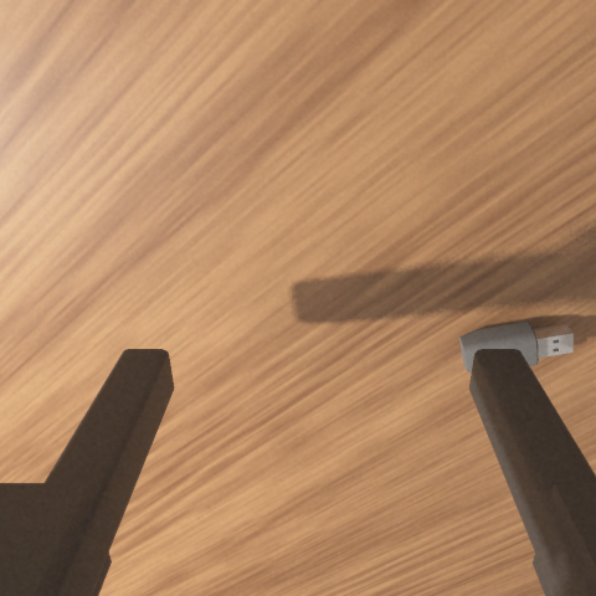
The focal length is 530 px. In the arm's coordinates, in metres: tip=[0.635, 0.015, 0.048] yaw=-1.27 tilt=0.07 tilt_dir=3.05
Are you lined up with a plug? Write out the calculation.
Plug: at (519, 339)
Spot straight below the gripper: (323, 315)
Offset right in the picture ≈ 0.065 m
Offset up in the picture ≈ -0.001 m
Picture right, in the arm's axes = (cos(yaw), sin(yaw)) = (cos(-1.27), sin(-1.27)) = (0.296, -0.955)
Picture up, in the arm's axes = (-sin(yaw), cos(yaw)) = (0.955, 0.296)
Move = offset right × picture right + offset up × picture up = 0.065 × (0.296, -0.955) + (-0.001) × (0.955, 0.296) = (0.018, -0.062) m
New position = tip + move = (0.635, 0.015) + (0.018, -0.062) = (0.653, -0.047) m
Length of the move = √(0.018² + (-0.062)²) = 0.065 m
Lined up (within 0.02 m)? 0.065 ≥ 0.02, so no
